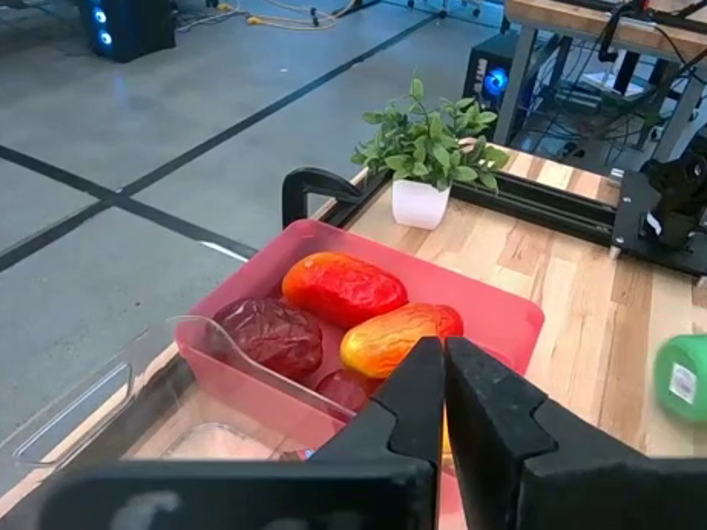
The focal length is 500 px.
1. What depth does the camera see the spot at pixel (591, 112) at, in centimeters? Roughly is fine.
262 centimeters
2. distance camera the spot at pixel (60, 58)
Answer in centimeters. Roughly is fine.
324 centimeters
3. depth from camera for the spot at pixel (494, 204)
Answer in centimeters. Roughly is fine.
64 centimeters
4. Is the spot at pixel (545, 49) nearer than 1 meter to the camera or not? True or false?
false
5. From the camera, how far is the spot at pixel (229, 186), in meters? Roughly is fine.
2.26 meters
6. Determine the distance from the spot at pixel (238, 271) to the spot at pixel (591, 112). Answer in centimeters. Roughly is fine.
272 centimeters
